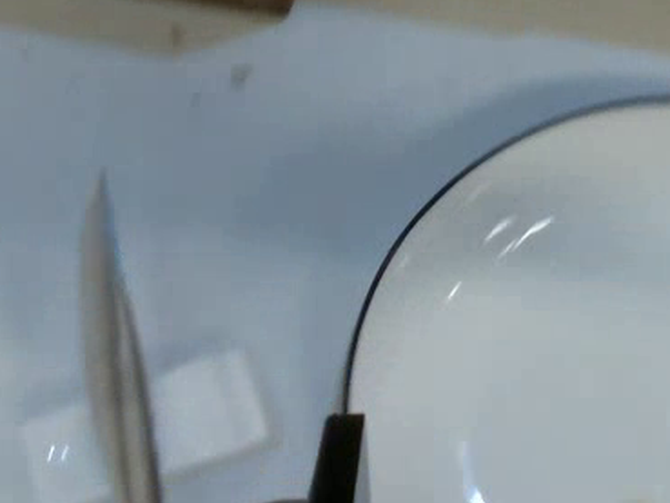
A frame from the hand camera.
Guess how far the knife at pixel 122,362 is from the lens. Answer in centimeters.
36
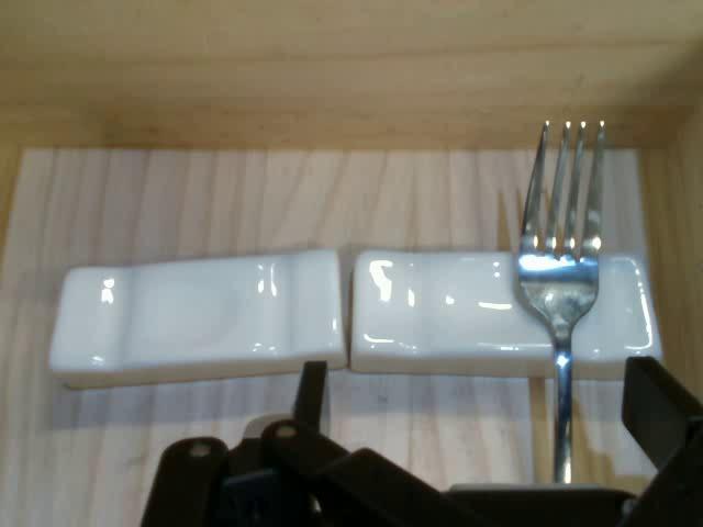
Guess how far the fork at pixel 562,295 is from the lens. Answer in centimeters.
23
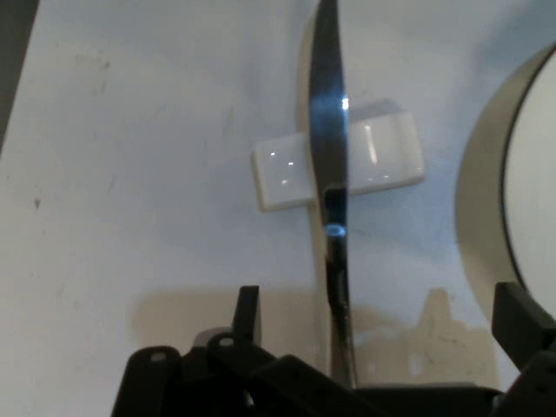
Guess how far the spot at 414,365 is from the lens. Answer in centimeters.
24
